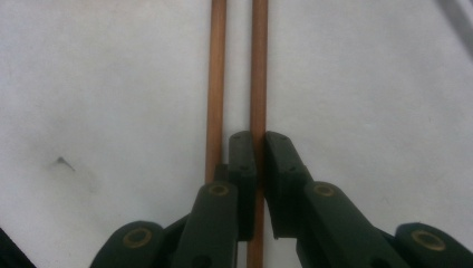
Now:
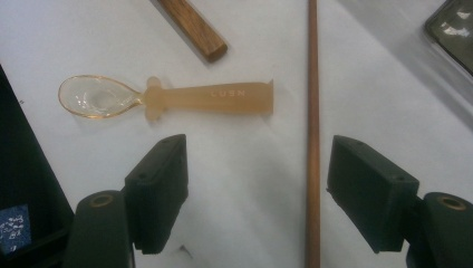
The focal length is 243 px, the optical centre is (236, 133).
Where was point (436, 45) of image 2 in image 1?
out of view
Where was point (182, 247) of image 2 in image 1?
[60, 159]
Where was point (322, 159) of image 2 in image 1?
[233, 41]
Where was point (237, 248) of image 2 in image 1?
[126, 157]
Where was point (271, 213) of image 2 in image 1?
[166, 115]
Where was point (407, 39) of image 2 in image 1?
out of view
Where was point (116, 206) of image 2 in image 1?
on the gripper
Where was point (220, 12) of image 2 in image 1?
out of view
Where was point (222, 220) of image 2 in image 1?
[105, 125]
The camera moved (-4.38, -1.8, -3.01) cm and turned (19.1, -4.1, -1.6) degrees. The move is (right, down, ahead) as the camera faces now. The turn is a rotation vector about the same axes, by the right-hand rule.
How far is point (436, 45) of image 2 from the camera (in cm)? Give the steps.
In image 1: out of view, so can't triangulate
Depth by eye ≈ 15.1 cm
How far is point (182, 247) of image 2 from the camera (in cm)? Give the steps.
In image 1: (60, 159)
Lens distortion: small
With the camera's turn undone = (60, 159) rotated by (-19.1, 4.1, 1.6) degrees = (69, 239)
Disparity in x = 69 - 182 = -113 px
Pixels from centre = 69 - 236 = -167 px
Depth = (focal length * move right - pixels from centre * move ahead) / disparity = (243 * (-4.38) - (-167) * (-3.01)) / (-113) = (-1064.34 - 502.67) / (-113) = -1567.01 / (-113) = 13.9 cm
